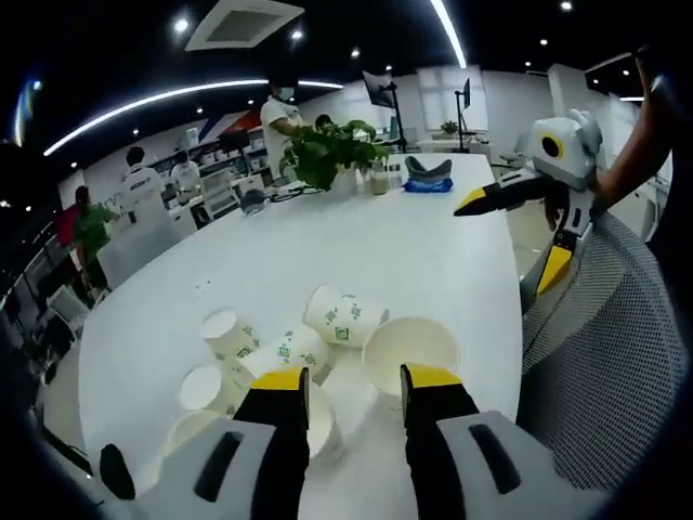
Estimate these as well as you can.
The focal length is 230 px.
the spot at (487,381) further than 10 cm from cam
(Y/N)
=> Y
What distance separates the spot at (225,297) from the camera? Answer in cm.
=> About 40.4 cm from the camera.
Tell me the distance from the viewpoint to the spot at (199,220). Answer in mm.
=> It's roughly 2520 mm from the lens.
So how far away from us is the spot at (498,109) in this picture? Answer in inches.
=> Somewhere near 137.5 in.
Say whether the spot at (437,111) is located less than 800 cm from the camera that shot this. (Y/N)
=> Y
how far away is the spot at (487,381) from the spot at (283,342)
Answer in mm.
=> That's roughly 218 mm.
